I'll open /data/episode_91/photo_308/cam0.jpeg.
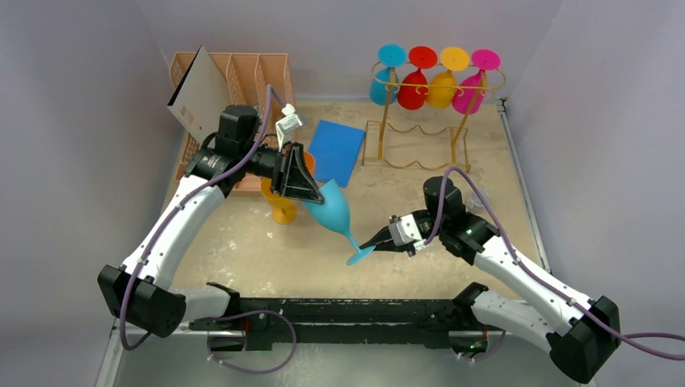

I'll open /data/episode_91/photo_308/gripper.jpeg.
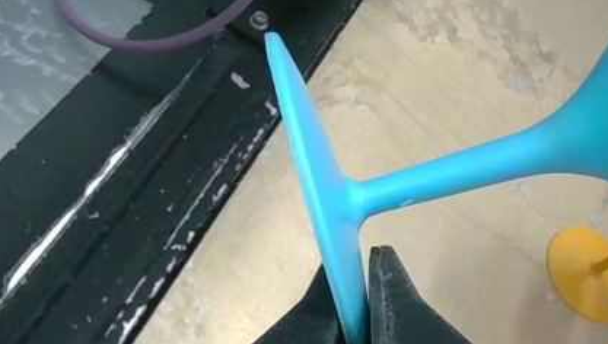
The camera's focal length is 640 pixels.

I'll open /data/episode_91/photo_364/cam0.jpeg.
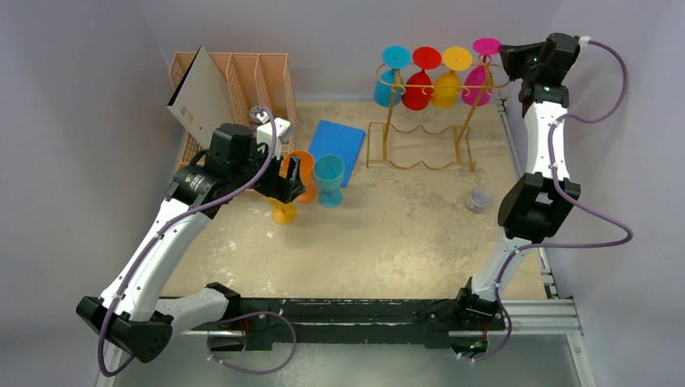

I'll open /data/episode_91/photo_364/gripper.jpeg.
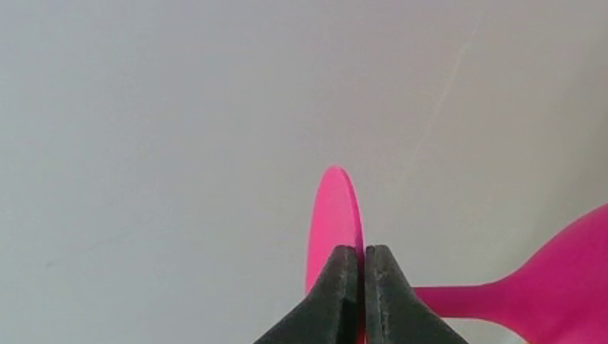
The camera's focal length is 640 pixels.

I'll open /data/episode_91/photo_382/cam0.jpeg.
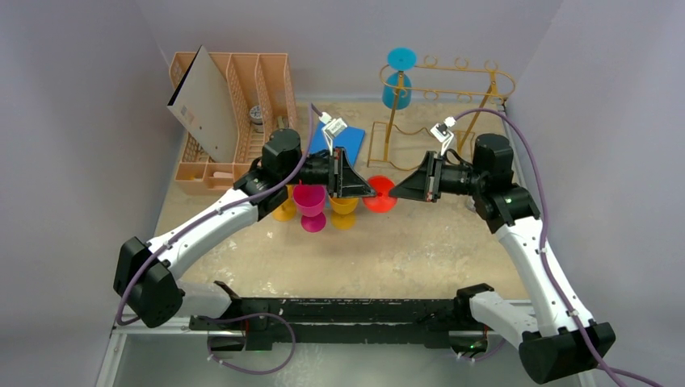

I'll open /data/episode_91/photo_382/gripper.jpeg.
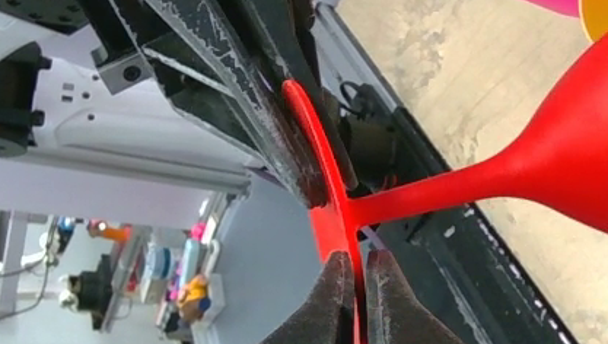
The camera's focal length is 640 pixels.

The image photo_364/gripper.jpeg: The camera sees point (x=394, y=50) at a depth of 325 millimetres.
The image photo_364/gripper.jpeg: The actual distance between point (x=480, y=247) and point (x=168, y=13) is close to 300 millimetres.
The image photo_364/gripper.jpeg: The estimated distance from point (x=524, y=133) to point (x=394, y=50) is 121 millimetres.
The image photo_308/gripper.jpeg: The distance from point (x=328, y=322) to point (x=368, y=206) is 38 millimetres.
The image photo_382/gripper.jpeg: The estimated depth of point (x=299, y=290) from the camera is 791 millimetres.
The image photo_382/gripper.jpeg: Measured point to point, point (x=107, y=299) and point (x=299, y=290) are 1119 millimetres apart.
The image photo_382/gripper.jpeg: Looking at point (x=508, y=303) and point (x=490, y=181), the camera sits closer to point (x=490, y=181).
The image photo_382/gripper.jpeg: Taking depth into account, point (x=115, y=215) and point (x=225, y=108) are 1005 millimetres apart.
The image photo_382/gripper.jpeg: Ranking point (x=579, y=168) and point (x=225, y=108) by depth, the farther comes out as point (x=225, y=108).
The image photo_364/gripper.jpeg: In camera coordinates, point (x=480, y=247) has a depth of 480 millimetres.
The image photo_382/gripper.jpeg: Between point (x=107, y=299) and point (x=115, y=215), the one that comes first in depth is point (x=115, y=215).
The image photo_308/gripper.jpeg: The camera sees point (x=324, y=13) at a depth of 491 millimetres.
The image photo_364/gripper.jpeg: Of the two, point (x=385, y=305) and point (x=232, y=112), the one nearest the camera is point (x=385, y=305).
